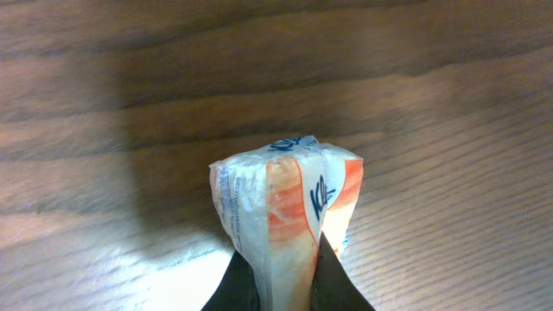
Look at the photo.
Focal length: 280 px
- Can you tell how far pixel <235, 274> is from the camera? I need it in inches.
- 2.6 inches
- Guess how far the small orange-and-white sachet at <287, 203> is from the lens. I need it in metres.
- 0.066 metres
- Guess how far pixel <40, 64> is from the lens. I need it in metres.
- 0.086 metres
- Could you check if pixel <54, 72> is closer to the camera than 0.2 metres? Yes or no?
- Yes
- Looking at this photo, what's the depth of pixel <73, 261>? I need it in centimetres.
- 9.9 centimetres
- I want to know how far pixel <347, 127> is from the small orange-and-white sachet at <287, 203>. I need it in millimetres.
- 55 millimetres
